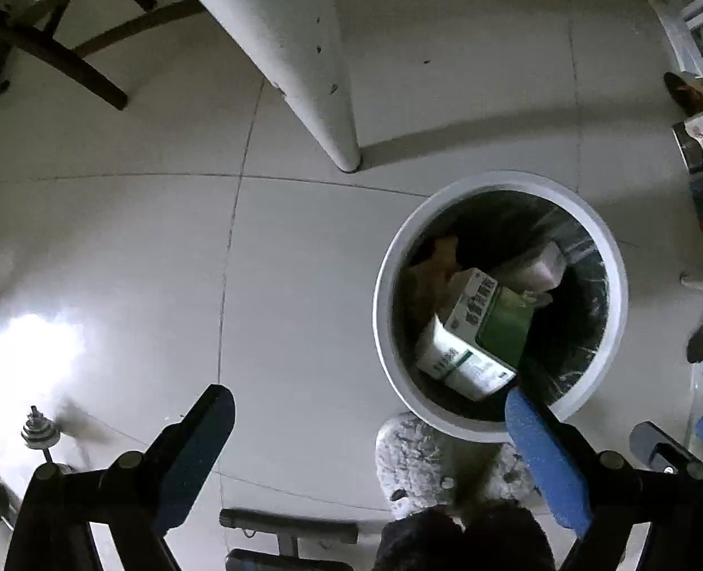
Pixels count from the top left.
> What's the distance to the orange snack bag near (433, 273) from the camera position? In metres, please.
roughly 0.360 m
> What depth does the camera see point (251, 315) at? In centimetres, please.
roughly 57.6 cm
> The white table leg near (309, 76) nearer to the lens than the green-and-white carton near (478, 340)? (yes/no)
yes
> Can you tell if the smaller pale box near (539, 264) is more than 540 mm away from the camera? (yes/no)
no
